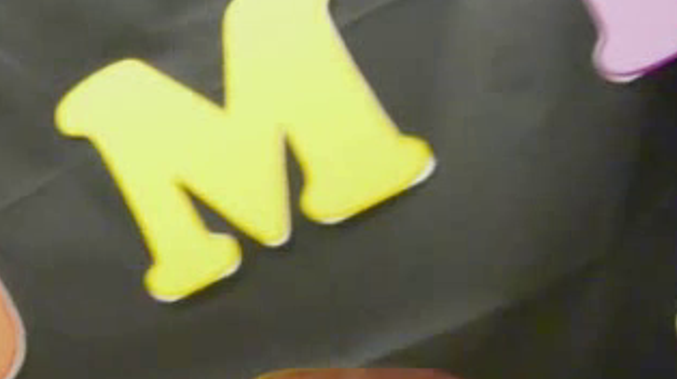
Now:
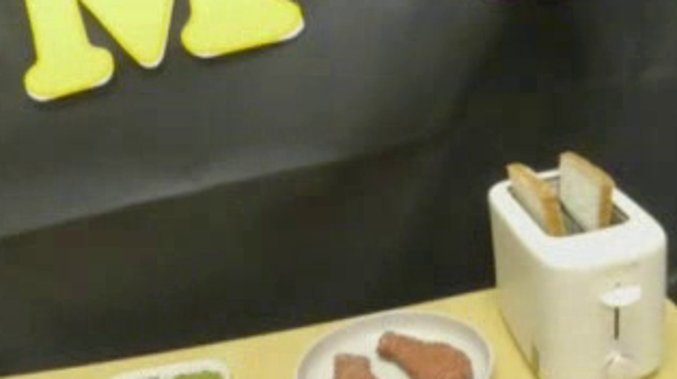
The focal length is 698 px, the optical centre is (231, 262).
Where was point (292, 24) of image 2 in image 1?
[421, 164]
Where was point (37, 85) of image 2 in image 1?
[162, 286]
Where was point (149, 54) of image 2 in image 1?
[274, 232]
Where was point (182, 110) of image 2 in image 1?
[321, 278]
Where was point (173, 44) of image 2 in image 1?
[296, 215]
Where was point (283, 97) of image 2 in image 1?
[429, 243]
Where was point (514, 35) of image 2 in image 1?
[663, 111]
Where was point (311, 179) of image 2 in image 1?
[486, 330]
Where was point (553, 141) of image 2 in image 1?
out of view
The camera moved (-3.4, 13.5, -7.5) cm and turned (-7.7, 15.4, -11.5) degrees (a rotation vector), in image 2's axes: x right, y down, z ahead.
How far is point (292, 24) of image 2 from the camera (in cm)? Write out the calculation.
In image 1: (421, 164)
Lens distortion: too large to triangulate
Estimated depth ≈ 81.6 cm
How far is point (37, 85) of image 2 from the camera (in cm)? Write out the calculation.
In image 1: (162, 286)
Lens distortion: too large to triangulate
Estimated depth ≈ 83.5 cm
